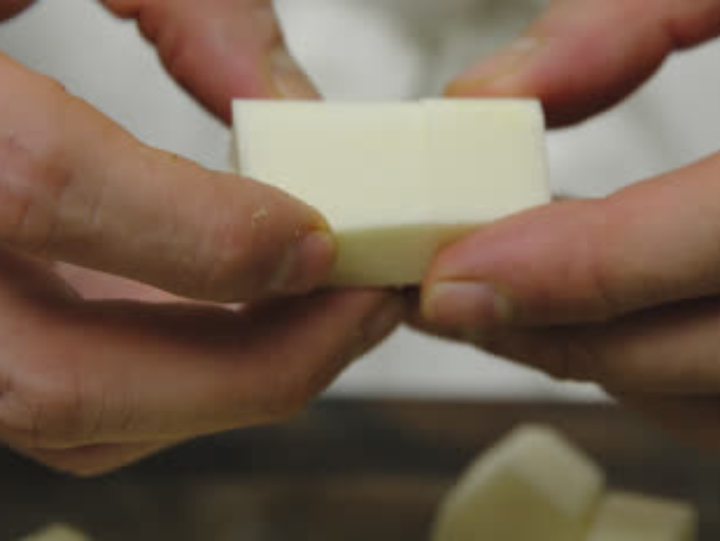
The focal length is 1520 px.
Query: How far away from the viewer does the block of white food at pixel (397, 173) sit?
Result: It's 23.9 centimeters away.
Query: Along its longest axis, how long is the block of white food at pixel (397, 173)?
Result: Around 4.9 centimeters, longest side.
